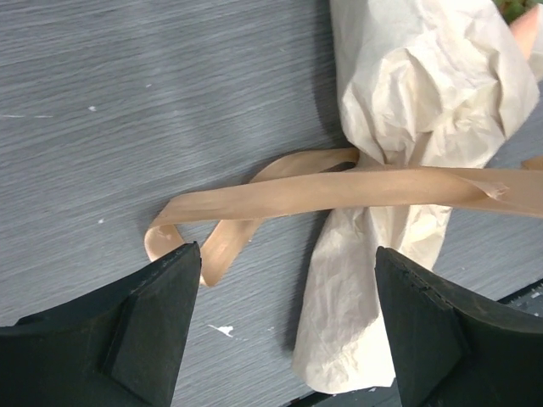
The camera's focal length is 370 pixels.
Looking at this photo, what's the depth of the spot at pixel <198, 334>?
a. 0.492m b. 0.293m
b
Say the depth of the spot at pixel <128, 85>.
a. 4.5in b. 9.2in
b
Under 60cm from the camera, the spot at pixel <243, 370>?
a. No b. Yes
b
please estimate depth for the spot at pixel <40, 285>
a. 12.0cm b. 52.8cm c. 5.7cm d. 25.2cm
d
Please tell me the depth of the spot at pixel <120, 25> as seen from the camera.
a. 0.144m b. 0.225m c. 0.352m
b
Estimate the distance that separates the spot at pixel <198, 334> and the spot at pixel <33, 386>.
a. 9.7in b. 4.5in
a
